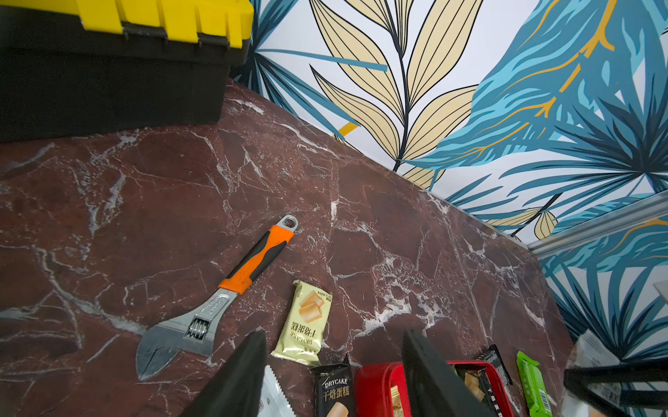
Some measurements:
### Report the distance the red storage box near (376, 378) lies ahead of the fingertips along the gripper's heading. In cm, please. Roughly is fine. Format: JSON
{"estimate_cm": 8}

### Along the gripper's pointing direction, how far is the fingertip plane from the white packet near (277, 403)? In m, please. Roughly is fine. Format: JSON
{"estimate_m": 0.05}

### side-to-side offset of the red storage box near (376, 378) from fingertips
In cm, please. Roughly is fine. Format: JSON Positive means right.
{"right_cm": 4}

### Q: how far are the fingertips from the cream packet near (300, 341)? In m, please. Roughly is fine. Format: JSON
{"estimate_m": 0.18}

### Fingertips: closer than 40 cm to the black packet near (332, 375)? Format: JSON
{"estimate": true}

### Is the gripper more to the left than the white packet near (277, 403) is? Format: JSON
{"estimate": false}

